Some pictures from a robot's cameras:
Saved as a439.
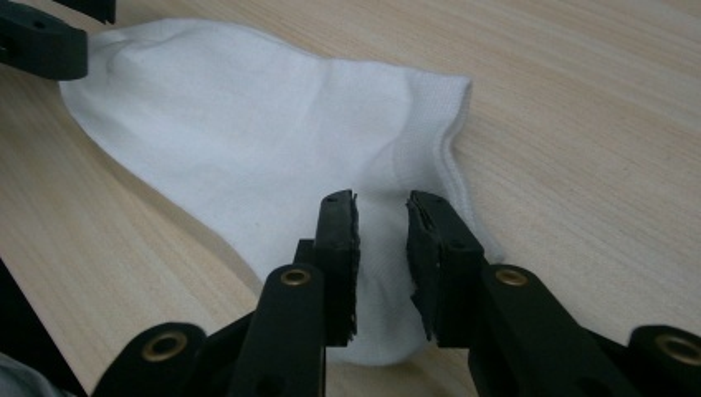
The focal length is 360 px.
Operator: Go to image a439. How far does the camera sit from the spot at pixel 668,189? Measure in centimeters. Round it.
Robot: approx. 11 centimetres
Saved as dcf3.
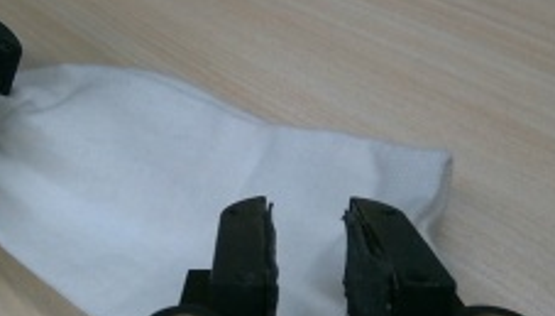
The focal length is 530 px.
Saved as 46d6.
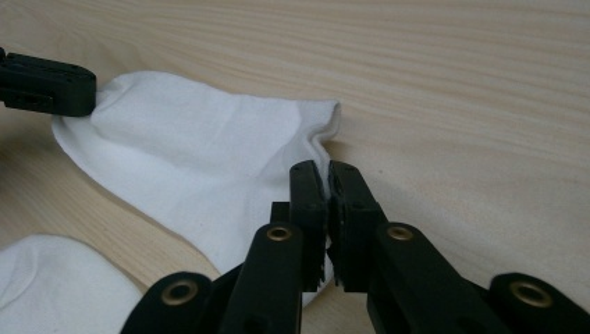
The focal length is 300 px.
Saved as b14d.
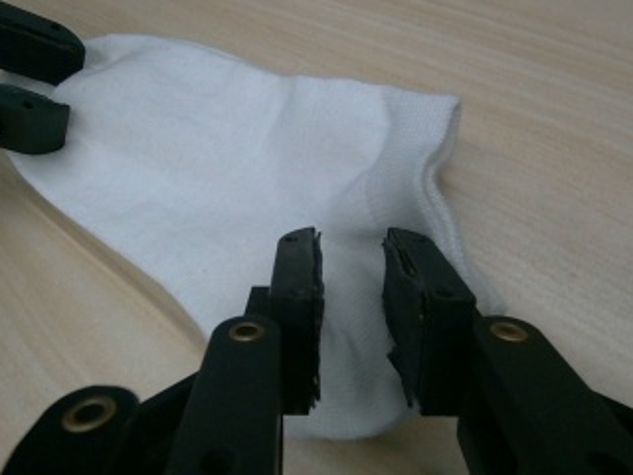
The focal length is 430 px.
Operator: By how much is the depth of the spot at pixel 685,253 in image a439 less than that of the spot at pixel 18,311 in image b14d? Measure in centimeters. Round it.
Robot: 3 centimetres
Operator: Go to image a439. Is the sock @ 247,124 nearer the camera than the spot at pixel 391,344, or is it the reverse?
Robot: the spot at pixel 391,344
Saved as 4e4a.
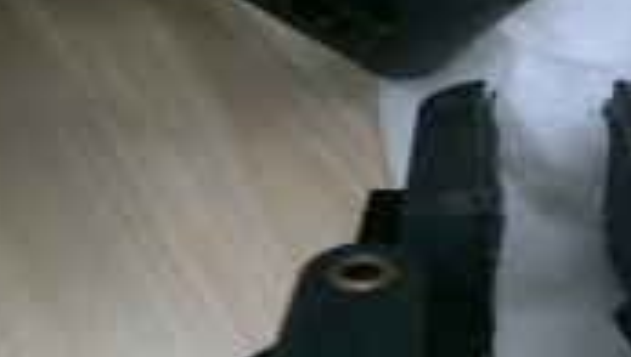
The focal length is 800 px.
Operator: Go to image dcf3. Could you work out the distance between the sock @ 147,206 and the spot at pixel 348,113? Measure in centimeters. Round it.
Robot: approx. 7 centimetres
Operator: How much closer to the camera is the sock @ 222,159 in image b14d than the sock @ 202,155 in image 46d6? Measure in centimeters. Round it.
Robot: 3 centimetres
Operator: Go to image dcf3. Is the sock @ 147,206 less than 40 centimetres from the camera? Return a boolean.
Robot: true
